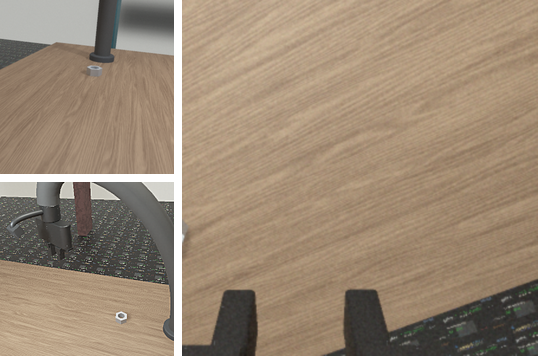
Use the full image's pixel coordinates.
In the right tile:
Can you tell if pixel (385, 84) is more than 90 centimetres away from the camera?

no

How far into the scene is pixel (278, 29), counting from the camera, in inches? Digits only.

13.8

